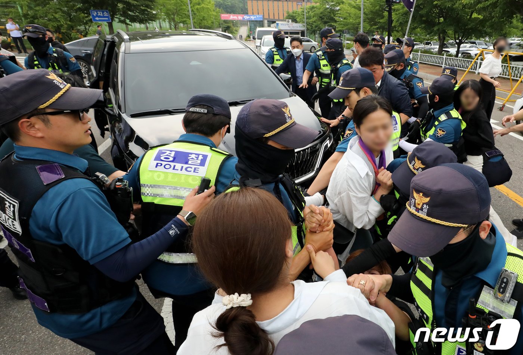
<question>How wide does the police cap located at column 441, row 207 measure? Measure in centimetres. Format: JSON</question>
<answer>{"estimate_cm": 16.3}</answer>
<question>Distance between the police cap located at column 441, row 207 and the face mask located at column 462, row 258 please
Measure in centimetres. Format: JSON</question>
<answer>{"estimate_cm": 14.1}</answer>
